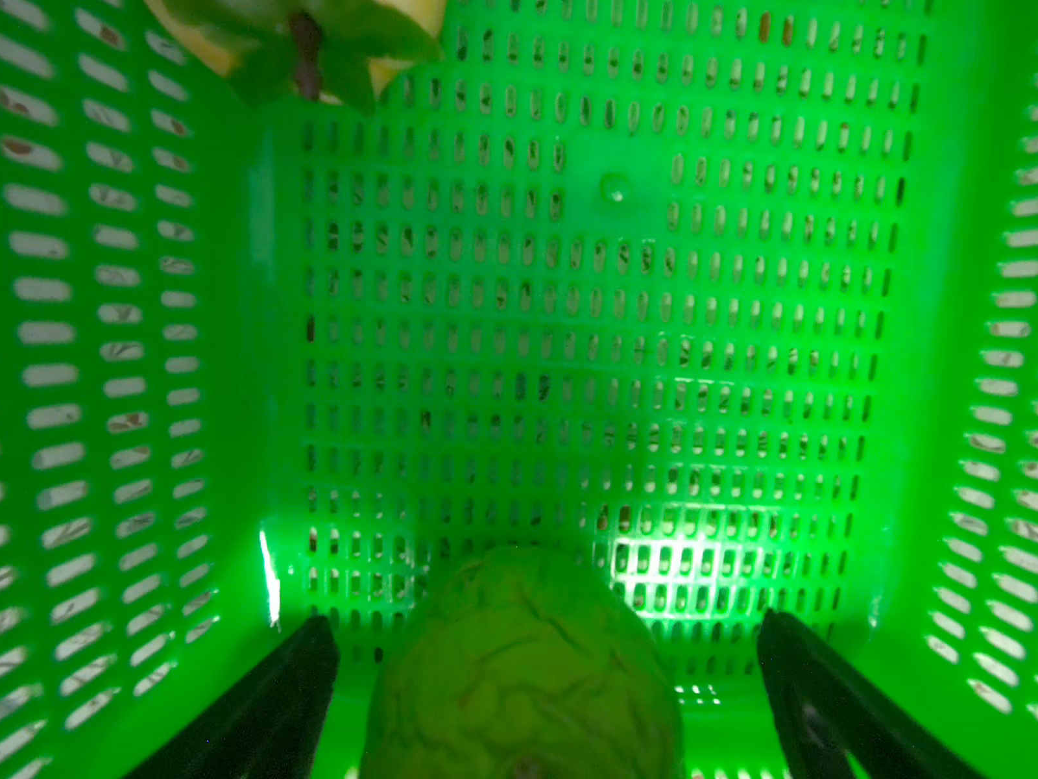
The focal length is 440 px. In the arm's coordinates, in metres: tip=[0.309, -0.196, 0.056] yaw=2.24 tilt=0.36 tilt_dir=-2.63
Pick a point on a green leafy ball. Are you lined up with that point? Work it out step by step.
Green leafy ball: at (526, 667)
Where the gripper would land: (544, 642)
Offset right in the picture ~ -0.004 m
Offset up in the picture ~ 0.005 m, after correcting for the viewing angle (in raw pixels, the point is below the landing spot)
Picture right, in the arm's axes = (cos(yaw), sin(yaw)) = (cos(2.24), sin(2.24)) = (-0.620, 0.784)
Picture up, in the arm's axes = (-sin(yaw), cos(yaw)) = (-0.784, -0.620)
Move = offset right * picture right + offset up * picture up = -0.004 * (-0.620, 0.784) + 0.005 * (-0.784, -0.620) = (-0.001, -0.006) m
Target = tip + move = (0.309, -0.196) + (-0.001, -0.006) = (0.308, -0.202) m
Distance to move = sqrt((-0.001)**2 + (-0.006)**2) = 0.006 m
Lined up (within 0.02 m)? 0.006 < 0.02, so yes
